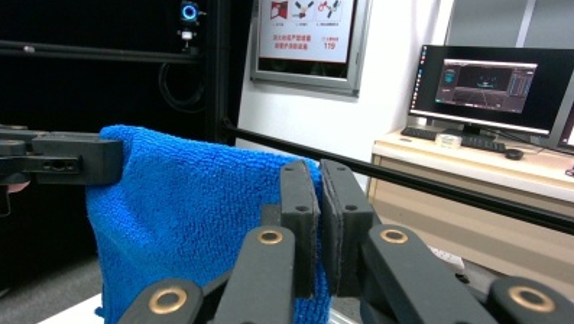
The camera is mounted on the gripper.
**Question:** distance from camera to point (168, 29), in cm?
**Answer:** around 135.8 cm

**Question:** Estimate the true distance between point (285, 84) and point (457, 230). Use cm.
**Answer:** around 103.1 cm

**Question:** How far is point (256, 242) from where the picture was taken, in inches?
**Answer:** around 2.6 in

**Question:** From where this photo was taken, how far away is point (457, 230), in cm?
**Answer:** around 129.7 cm

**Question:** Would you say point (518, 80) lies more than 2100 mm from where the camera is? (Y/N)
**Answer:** N

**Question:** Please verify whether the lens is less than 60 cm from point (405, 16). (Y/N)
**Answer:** N

